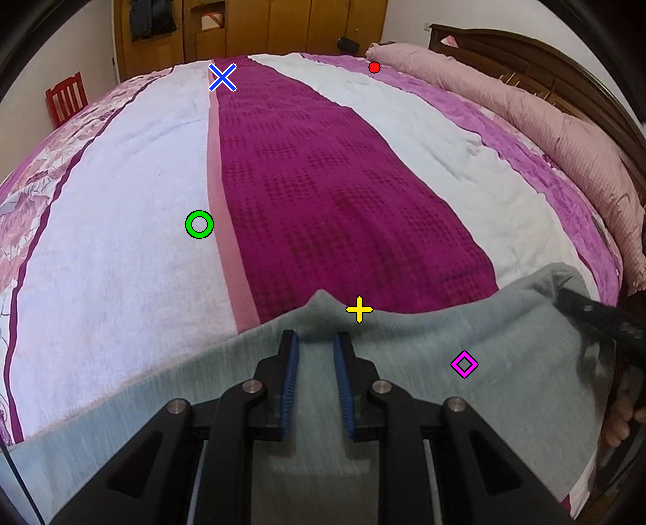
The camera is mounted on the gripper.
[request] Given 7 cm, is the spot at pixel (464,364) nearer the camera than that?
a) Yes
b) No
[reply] b)
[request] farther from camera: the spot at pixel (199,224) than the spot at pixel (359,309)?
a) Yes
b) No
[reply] a)
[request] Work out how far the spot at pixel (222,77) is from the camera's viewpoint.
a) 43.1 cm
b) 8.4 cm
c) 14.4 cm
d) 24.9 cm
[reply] a)
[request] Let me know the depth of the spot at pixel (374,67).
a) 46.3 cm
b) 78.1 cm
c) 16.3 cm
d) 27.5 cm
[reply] b)
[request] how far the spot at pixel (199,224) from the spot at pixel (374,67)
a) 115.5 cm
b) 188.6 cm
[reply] a)
